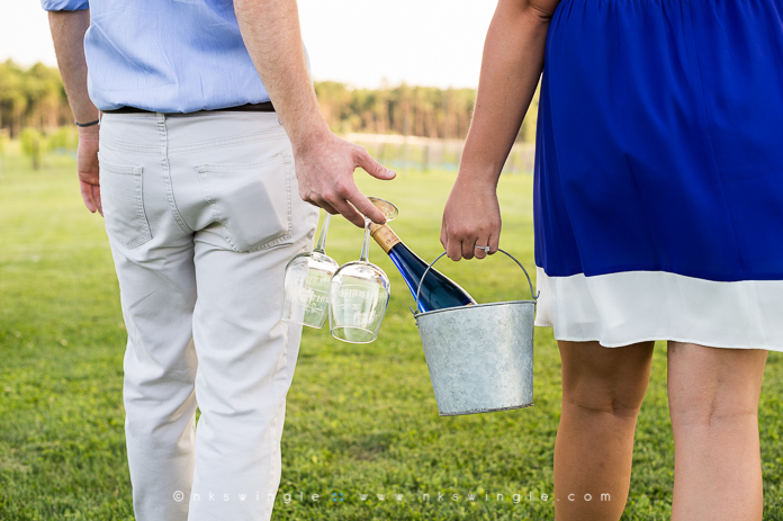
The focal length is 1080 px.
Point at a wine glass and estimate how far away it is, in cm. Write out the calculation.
Pixel: (360, 292)
Opposite edges: (348, 341), (381, 199)
Apparent size = sqrt((381 - 348)**2 + (341 - 199)**2) = 146 px
True size ~ 22.2 cm
Depth = focal length * true size / apparent size = 1080 * 22.2 / 146 = 164.2 cm
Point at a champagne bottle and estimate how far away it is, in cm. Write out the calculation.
Pixel: (415, 271)
Opposite edges: (370, 226), (457, 306)
Apparent size = sqrt((457 - 370)**2 + (306 - 226)**2) = 118 px
True size ~ 20.6 cm
Depth = focal length * true size / apparent size = 1080 * 20.6 / 118 = 188.5 cm
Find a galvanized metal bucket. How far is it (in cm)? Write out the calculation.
Pixel: (479, 353)
Opposite edges: (477, 412), (498, 250)
Apparent size = sqrt((498 - 477)**2 + (412 - 250)**2) = 163 px
True size ~ 23.7 cm
Depth = focal length * true size / apparent size = 1080 * 23.7 / 163 = 157.0 cm
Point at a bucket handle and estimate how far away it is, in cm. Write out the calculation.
Pixel: (500, 250)
Opposite edges: (419, 281), (527, 272)
Apparent size = sqrt((527 - 419)**2 + (281 - 272)**2) = 108 px
True size ~ 17.1 cm
Depth = focal length * true size / apparent size = 1080 * 17.1 / 108 = 171.0 cm
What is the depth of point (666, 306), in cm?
145.5
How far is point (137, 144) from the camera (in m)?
1.626
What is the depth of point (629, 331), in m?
1.483
